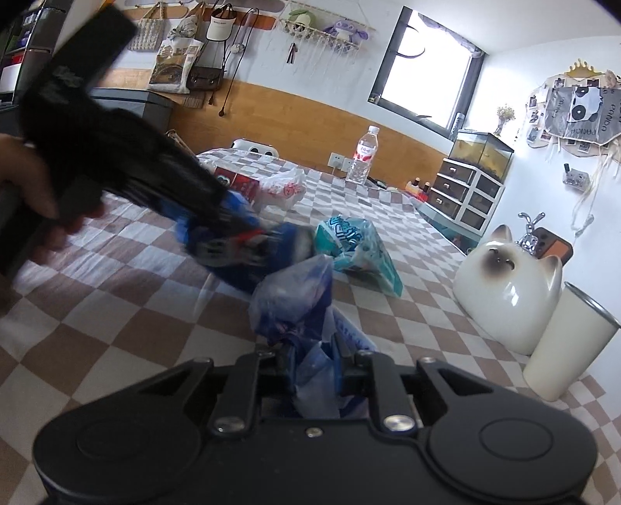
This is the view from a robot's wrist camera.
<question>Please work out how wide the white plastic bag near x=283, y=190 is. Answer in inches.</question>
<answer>2.3</answer>
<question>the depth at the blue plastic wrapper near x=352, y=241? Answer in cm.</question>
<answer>28.9</answer>
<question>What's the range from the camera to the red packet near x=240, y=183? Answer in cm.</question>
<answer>33.5</answer>
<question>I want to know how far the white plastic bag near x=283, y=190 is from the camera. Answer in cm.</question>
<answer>33.9</answer>
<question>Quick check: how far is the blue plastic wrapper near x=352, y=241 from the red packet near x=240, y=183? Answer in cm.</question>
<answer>15.7</answer>
